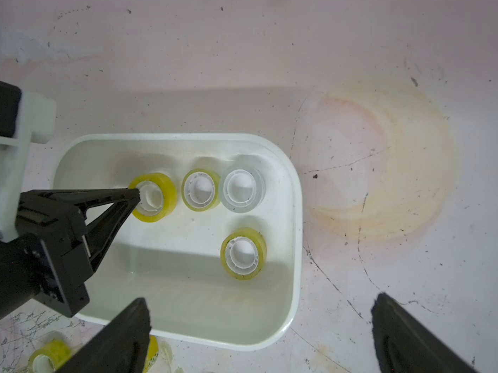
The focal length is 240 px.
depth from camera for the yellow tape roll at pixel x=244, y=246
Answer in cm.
25.7 cm

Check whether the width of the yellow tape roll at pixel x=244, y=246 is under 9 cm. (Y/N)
Y

